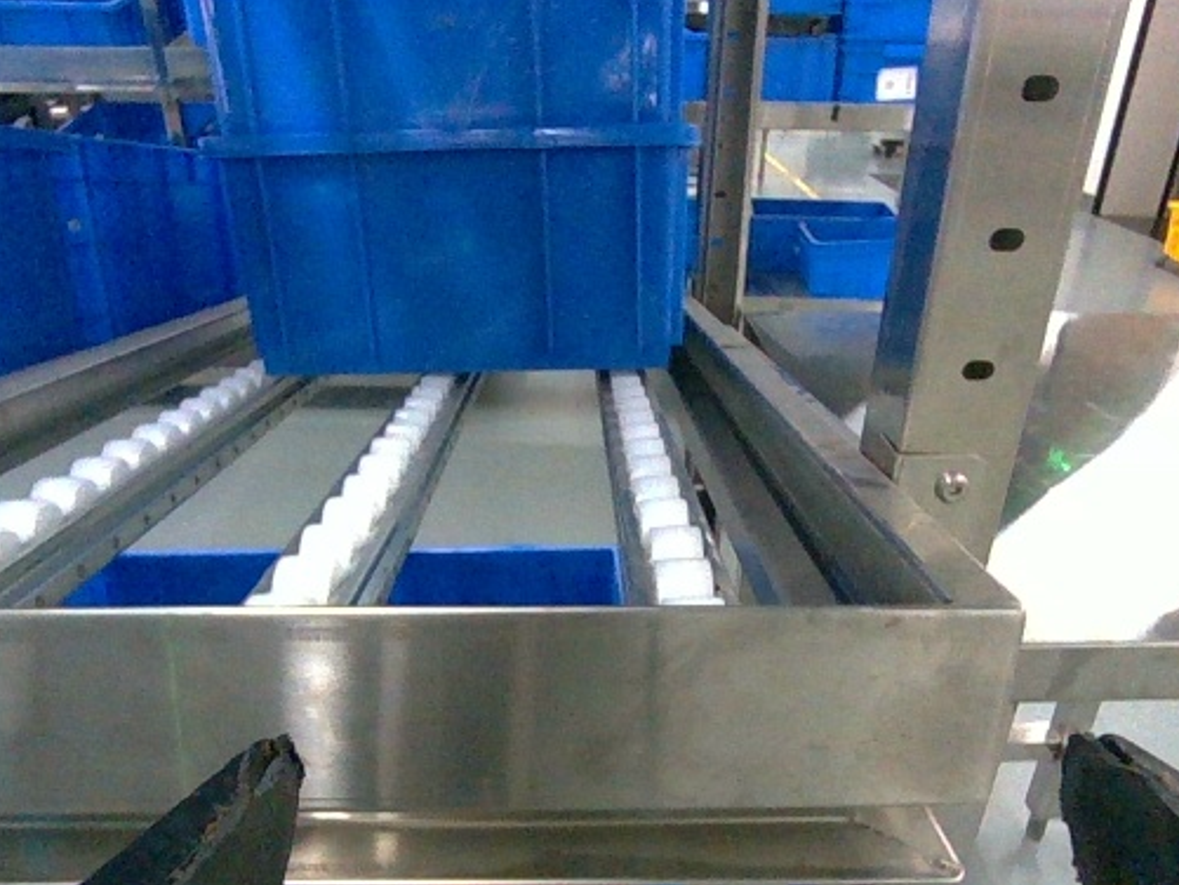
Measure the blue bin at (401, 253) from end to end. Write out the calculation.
True size ≈ 31.9 cm
Edge pixels: (242, 258), (681, 245)
Apparent size = √((681 − 242)² + (258 − 245)²) = 439 px
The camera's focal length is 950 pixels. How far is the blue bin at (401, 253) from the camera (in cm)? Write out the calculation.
Distance = focal length × true size / apparent size = 950 × 31.9 / 439 = 69.0 cm
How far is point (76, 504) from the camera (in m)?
0.459
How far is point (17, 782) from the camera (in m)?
0.278
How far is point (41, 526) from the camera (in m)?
0.426
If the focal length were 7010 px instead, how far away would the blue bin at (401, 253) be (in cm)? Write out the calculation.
Distance = focal length × true size / apparent size = 7010 × 31.9 / 439 = 509.4 cm
